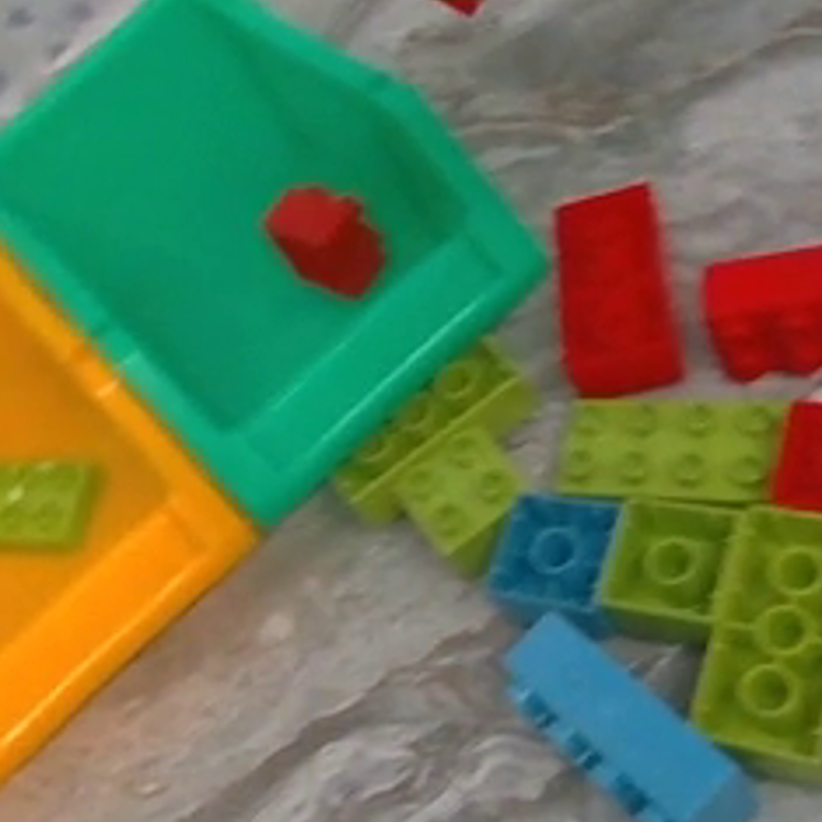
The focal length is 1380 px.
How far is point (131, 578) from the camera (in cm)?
41.0
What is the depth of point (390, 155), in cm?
44.0
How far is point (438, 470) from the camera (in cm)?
40.8
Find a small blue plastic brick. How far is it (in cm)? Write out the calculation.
Pixel: (624, 736)
Endpoints: (592, 776), (661, 701)
Span in pixels = sqrt((661 - 592)^2 + (776 - 701)^2) = 102 px
Real span: about 2.5 cm
Distance from the camera = focal length * real span / span in pixels = 1380 * 2.5 / 102 = 33.8 cm
